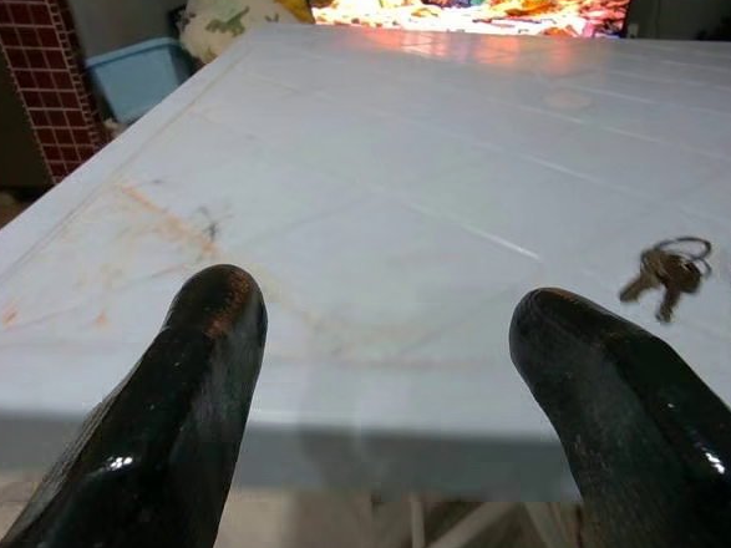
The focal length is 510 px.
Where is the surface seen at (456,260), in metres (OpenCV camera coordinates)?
(0.048, -0.007, 0.270)

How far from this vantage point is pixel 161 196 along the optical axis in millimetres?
322

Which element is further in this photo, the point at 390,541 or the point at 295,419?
the point at 390,541

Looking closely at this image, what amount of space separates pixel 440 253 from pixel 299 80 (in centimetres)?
34.9

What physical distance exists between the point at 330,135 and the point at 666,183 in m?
0.250

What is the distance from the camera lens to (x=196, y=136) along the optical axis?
407 mm

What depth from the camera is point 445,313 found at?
0.235 m

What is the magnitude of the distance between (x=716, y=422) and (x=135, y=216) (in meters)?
0.305

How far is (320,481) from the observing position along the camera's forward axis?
19.2cm

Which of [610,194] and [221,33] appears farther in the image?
[221,33]

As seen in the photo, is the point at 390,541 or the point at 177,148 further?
the point at 390,541

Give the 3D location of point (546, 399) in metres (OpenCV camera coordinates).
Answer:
(0.034, 0.023, 0.093)

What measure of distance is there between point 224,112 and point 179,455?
1.436 ft

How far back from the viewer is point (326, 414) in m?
0.189

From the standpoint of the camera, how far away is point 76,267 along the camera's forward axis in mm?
260

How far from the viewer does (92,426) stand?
61 millimetres

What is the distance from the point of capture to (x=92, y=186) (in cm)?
32.9
